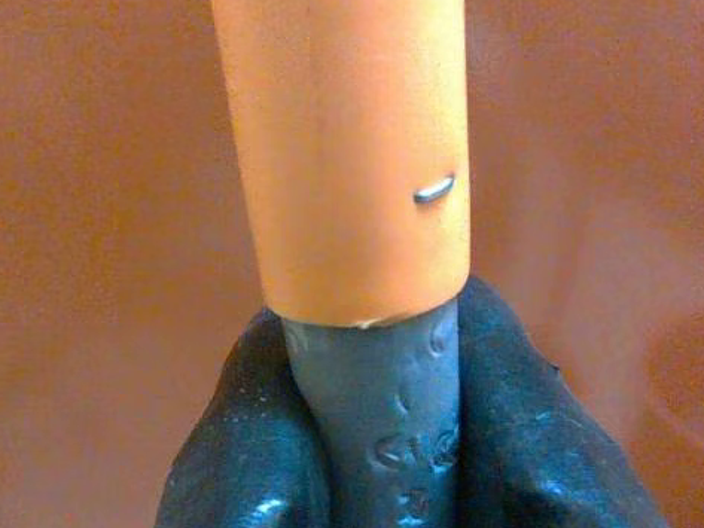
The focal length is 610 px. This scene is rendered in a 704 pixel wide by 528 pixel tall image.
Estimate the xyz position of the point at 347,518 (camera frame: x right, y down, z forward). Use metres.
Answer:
(-0.001, 0.031, 0.071)

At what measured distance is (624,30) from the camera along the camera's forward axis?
0.317 meters

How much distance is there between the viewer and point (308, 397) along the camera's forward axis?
0.218 feet

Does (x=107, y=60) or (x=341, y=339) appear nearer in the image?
(x=341, y=339)

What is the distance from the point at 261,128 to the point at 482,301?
36 mm

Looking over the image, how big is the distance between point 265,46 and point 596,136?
328 mm

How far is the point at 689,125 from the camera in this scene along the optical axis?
351 mm

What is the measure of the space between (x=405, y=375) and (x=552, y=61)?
0.299 m

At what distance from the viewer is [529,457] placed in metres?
0.060

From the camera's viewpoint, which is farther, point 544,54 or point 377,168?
point 544,54

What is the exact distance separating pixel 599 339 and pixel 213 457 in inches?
16.56

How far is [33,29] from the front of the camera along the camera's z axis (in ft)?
0.943

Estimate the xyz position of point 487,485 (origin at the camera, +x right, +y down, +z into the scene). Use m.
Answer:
(0.014, 0.024, 0.064)

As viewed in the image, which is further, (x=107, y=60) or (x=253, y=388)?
(x=107, y=60)

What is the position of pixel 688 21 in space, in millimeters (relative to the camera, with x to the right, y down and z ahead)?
(166, -120, 318)

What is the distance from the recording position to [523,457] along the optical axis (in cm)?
6.0

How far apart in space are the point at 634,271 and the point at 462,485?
37.4cm

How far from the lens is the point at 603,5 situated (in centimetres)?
30.8

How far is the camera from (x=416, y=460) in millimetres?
67

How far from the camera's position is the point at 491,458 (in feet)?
0.209

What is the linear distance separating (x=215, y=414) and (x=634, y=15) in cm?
32.1
